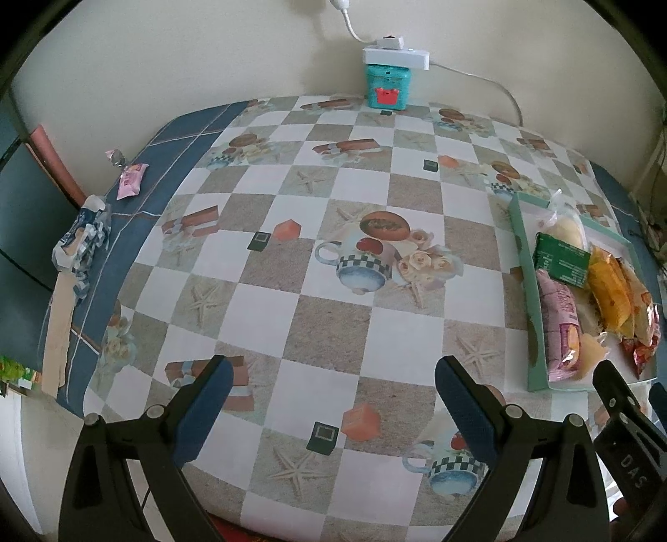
Question: Under 46 cm from the camera, the tray at pixel (521,259)? (Y/N)
Answer: Y

Question: Depth of the spot at (324,190) from the viewer? Reply in plain English.
Answer: Maybe 28.8 cm.

Question: In this picture, how far from the camera is the spot at (402,277)? Reply in plain English.
Answer: About 23.0 cm.

Question: Between the small pink packet at pixel (132,179) and the spot at (400,142), how far is it? Reply in plain English.
Answer: 46.1 cm or so.

Question: Checking: how far is the small pink packet at pixel (132,179) from my camera right now? Reply in plain English.
Answer: 32.7 cm.

Question: Let me know the depth of the spot at (417,372). Reply in plain English.
Answer: 19.1 cm or so.

Question: Depth estimate for the spot at (400,142), please. Reply in plain English.
Answer: About 32.6 cm from the camera.

